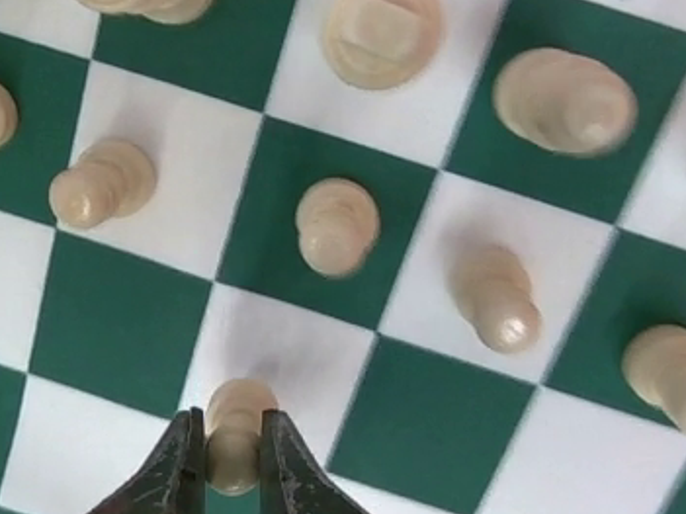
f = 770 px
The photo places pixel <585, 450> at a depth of 174 mm.
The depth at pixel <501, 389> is 171 mm.
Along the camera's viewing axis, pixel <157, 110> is 157 mm out.
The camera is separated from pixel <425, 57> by 106 mm.
